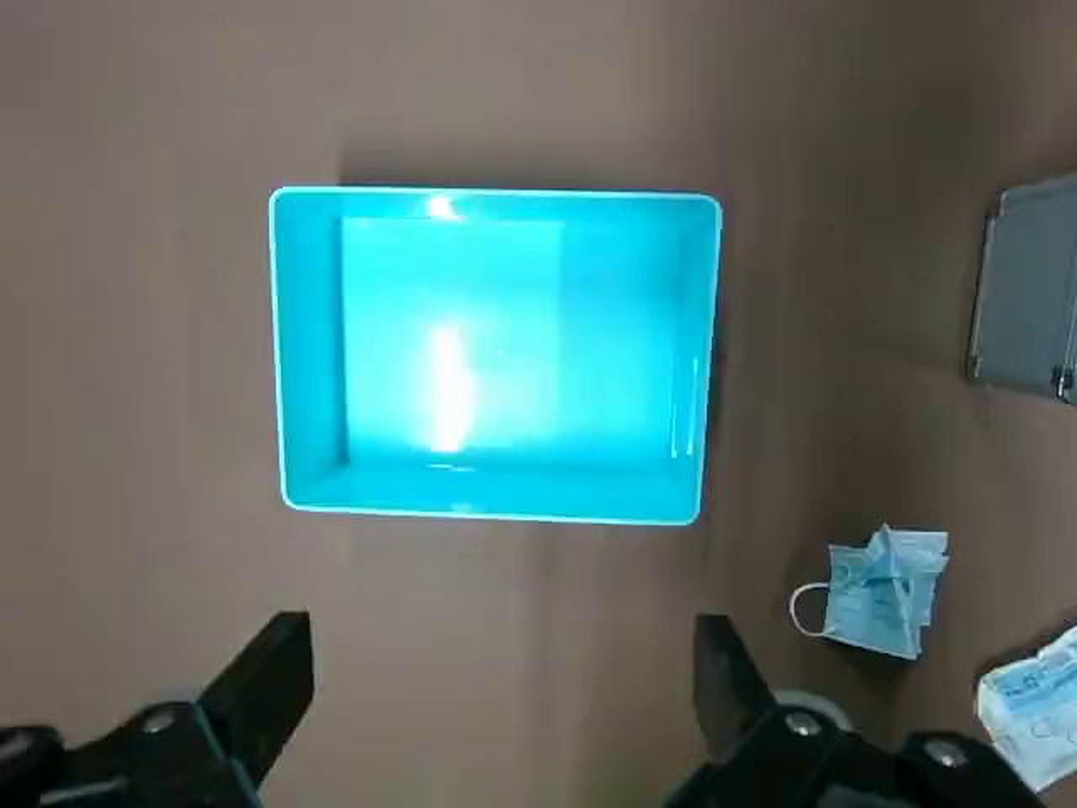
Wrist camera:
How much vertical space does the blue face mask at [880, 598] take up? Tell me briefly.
In this pose, the height of the blue face mask at [880, 598] is 2.3 cm.
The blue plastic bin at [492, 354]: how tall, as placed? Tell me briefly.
In this pose, the height of the blue plastic bin at [492, 354] is 9.2 cm.
